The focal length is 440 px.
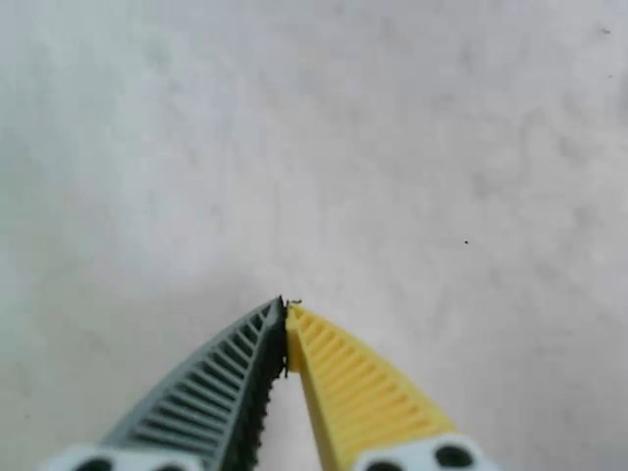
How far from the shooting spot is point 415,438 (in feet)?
0.27

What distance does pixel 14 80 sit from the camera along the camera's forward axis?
168mm

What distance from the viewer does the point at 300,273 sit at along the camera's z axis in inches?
5.79

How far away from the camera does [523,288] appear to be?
0.464 feet

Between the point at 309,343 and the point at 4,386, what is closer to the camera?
the point at 309,343

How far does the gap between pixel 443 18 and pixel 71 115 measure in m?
0.14

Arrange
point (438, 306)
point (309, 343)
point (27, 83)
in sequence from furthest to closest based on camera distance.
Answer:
point (27, 83)
point (438, 306)
point (309, 343)

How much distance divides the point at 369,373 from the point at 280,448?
0.05 m

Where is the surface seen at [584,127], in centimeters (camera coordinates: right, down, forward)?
(9.1, -3.7, 14.9)

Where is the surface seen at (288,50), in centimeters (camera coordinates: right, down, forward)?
(-1.0, -6.9, 16.3)

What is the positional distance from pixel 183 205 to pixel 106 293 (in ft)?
0.13

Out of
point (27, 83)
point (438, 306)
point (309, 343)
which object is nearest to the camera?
point (309, 343)

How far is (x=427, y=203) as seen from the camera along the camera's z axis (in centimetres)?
14.9

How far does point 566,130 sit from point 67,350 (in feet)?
0.60

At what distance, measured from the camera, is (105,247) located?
0.503 ft

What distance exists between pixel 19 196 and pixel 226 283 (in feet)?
0.27

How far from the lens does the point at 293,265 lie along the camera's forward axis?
14.8cm

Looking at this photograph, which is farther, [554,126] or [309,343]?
[554,126]

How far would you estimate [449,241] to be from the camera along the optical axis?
146mm

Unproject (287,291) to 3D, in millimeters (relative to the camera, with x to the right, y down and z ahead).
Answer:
(-9, 18, 146)

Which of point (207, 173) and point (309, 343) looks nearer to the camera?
point (309, 343)

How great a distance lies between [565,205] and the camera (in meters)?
0.14

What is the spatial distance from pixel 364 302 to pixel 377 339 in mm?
12
